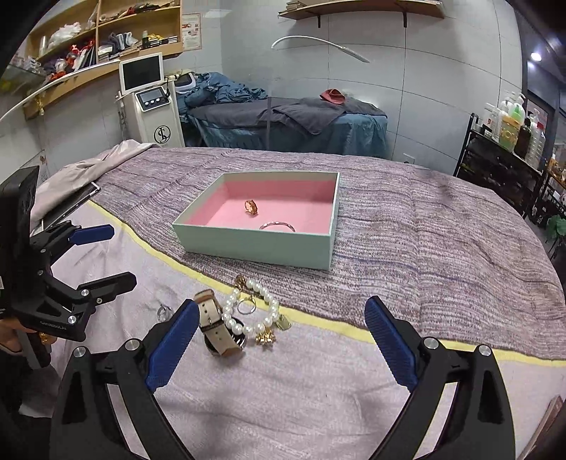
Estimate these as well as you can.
A string stretched from the massage bed seen at x=281, y=124 to the machine seen at x=152, y=106 would measure 97.5cm.
Seen from the camera, the beige strap seen at x=219, y=329 lies at a depth of 14.0cm.
Measured from the camera, the farther of the machine seen at x=152, y=106 and the massage bed seen at x=281, y=124 is the machine.
The picture puts pixel x=318, y=390 at a depth of 13.1cm.
